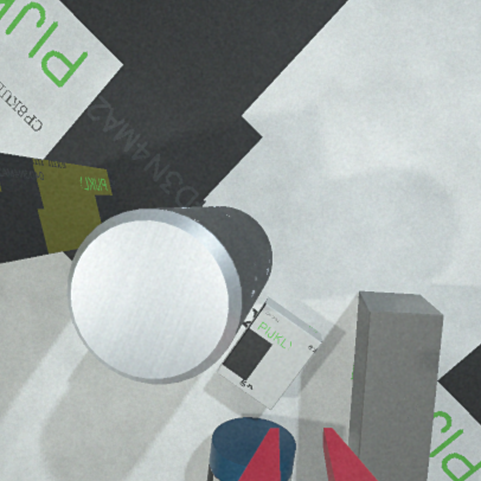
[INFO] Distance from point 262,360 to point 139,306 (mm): 123
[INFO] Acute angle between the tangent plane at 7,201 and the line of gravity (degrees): 0
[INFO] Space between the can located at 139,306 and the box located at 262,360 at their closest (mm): 6
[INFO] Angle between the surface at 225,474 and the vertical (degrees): 62
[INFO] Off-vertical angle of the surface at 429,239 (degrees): 90
